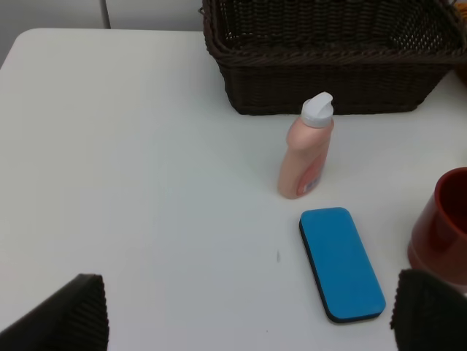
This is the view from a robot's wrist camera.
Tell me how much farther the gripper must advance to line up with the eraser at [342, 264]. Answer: approximately 9.8 in
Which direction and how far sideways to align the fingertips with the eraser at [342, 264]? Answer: right 3.8 in
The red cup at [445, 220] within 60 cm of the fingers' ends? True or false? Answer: true
